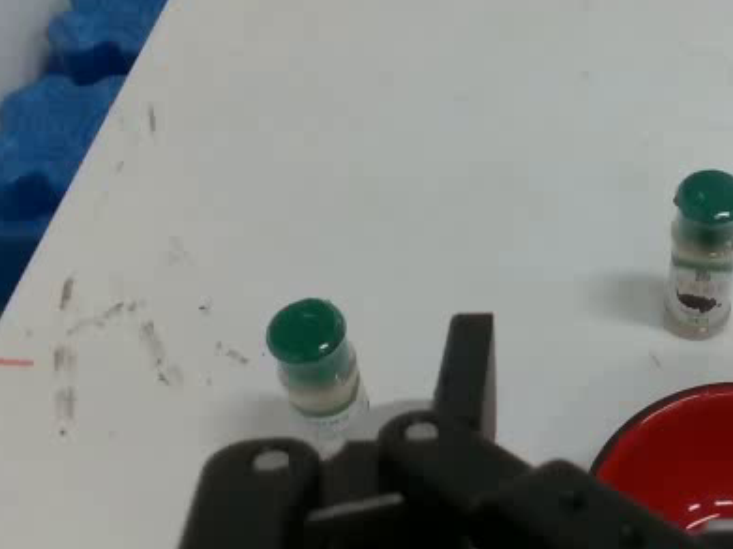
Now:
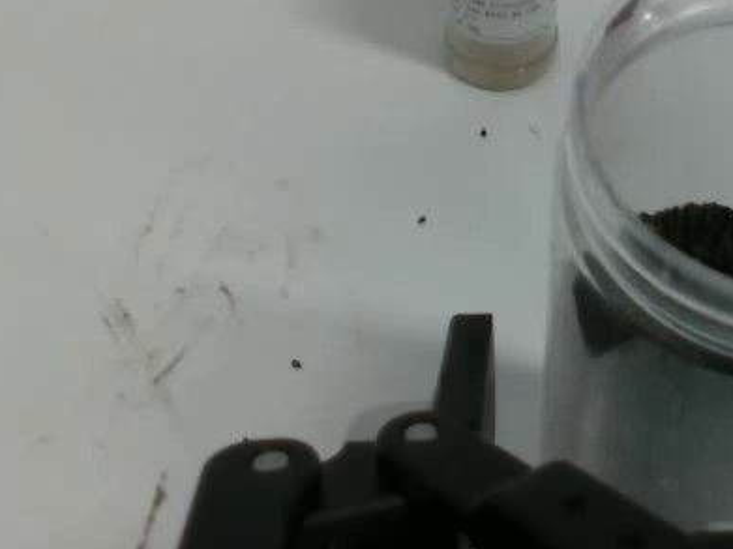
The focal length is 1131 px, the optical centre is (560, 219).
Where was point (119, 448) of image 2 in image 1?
out of view
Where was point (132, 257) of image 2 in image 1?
out of view
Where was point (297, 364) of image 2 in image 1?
out of view
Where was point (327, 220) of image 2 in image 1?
out of view
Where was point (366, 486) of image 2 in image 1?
on the gripper
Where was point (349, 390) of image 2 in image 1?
out of view
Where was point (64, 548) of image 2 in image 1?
out of view
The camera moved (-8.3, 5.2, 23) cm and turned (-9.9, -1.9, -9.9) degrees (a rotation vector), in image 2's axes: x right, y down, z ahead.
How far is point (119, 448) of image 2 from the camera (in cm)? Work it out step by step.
Same point in image 1: out of view, so can't triangulate
Depth by eye ≈ 29.9 cm
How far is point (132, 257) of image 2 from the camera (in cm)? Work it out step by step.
Same point in image 1: out of view, so can't triangulate
Depth by eye ≈ 33.0 cm
